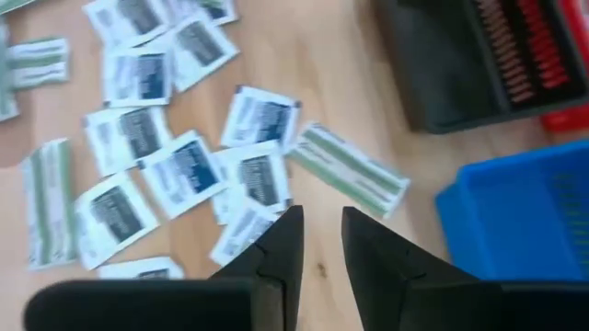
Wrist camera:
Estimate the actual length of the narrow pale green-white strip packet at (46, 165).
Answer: 8.7 centimetres.
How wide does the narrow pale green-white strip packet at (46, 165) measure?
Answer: 3.0 centimetres.
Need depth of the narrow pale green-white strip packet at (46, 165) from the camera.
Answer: 21.5 centimetres.
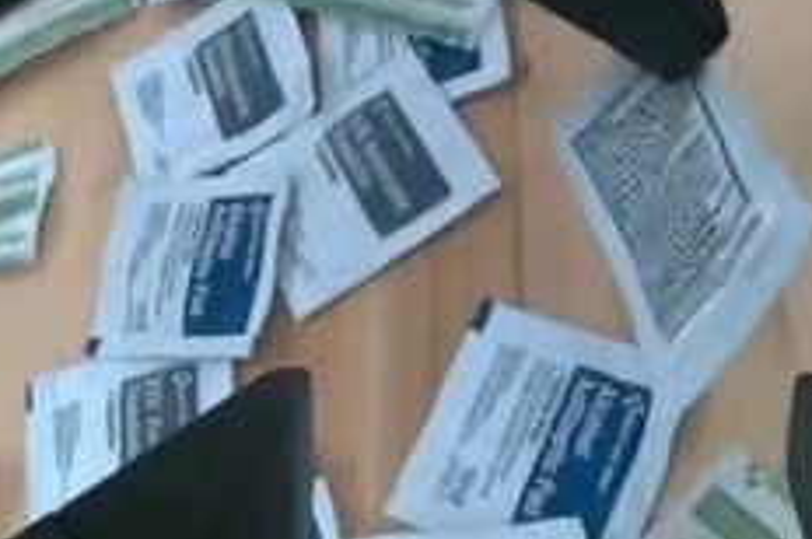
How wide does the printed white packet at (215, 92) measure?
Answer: 5.6 centimetres.
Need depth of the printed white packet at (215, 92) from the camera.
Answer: 30.5 centimetres.
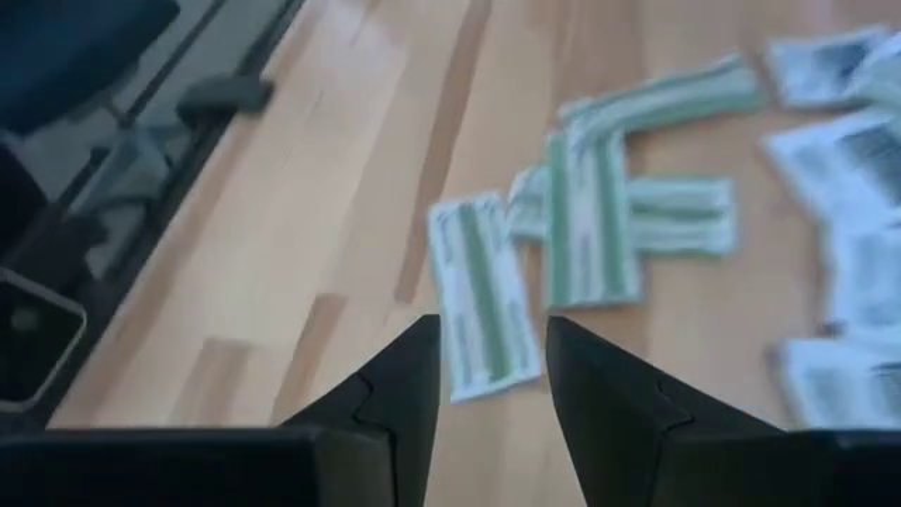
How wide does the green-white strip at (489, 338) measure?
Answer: 3.4 centimetres.
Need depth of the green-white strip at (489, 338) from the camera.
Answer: 17.2 centimetres.
